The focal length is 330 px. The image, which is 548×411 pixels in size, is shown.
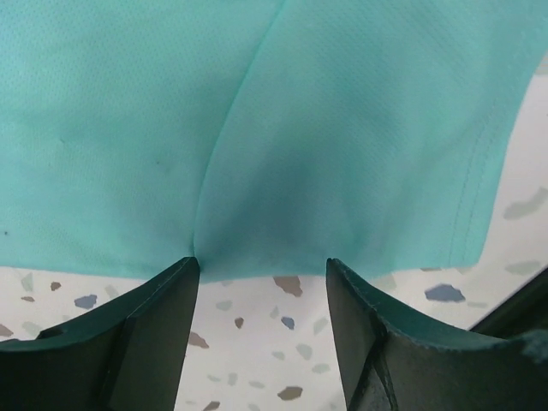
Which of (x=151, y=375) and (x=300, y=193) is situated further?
(x=300, y=193)

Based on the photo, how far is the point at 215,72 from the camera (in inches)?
4.69

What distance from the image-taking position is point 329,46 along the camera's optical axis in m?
0.112

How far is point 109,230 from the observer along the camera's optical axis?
0.521ft

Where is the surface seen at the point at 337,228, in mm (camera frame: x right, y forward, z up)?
(26, 152, -9)

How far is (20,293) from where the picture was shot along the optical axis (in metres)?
0.183

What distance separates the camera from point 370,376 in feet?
0.267

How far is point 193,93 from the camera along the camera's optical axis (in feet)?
0.405

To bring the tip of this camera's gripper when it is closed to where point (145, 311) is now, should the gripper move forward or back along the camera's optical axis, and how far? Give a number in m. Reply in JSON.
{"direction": "back", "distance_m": 0.061}

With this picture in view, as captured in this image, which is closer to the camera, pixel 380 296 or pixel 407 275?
pixel 380 296

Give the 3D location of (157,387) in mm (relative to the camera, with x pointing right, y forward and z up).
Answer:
(-36, 97, -53)

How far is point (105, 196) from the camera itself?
14.7 centimetres

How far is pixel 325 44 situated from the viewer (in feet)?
0.368

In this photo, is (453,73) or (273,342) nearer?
(453,73)

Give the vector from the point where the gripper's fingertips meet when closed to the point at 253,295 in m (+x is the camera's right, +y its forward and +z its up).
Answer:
(-0.006, 0.030, -0.022)

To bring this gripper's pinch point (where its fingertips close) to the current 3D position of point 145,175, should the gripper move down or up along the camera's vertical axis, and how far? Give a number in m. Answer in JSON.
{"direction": "up", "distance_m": 0.038}

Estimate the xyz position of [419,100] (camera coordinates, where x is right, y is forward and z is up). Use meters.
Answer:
(0.051, 0.121, 0.039)

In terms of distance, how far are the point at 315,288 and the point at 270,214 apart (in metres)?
0.052

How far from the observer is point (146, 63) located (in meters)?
0.119

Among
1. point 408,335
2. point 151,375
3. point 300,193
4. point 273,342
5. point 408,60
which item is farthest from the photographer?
point 273,342

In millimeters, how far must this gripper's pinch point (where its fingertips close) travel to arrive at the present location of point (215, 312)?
57

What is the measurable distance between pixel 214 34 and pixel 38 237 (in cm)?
13.1

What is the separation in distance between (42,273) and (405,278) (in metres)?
0.190

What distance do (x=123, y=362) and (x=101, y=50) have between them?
0.104 metres

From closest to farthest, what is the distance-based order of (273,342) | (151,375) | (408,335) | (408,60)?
1. (408,335)
2. (151,375)
3. (408,60)
4. (273,342)

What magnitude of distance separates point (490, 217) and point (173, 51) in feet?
0.484

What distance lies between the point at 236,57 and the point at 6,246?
15.0cm
